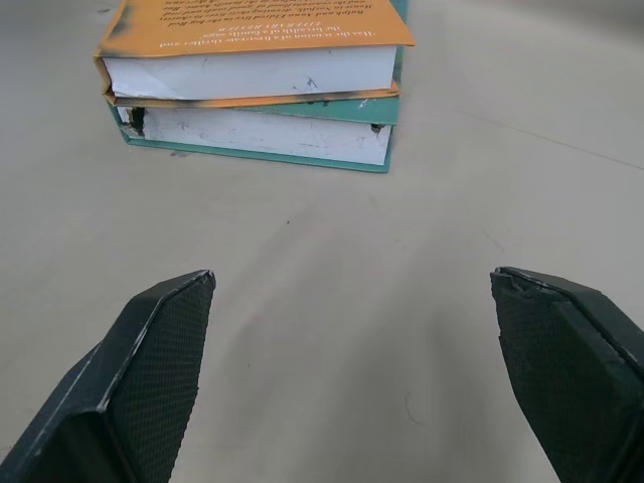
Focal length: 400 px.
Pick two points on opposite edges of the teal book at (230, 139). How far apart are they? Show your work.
True span ≈ 15.4 cm
Endpoints: (128, 143), (391, 134)
Span in the image = √((391 - 128)² + (143 - 134)²) = 263 px
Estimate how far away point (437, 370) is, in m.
0.14
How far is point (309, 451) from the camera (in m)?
0.12
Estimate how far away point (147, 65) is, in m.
0.19
